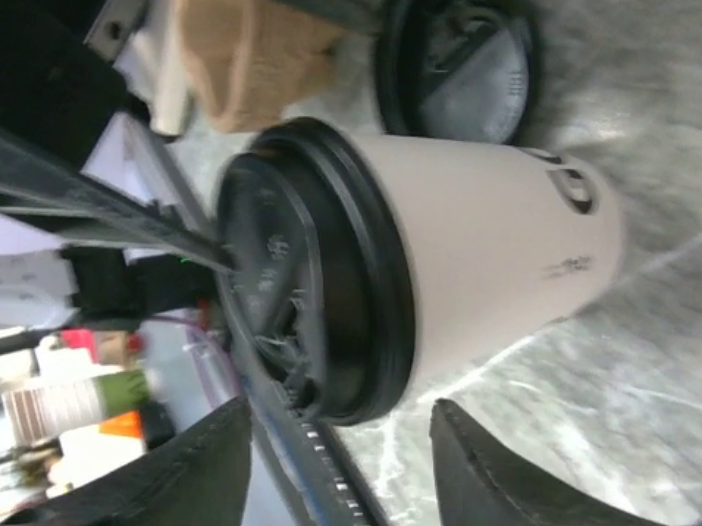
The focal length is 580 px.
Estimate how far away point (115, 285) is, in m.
0.56
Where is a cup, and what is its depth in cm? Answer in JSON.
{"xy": [398, 257], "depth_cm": 13.7}
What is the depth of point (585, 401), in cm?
23.3
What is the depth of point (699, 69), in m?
0.17
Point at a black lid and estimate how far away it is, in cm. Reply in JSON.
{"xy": [457, 59], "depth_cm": 24.4}
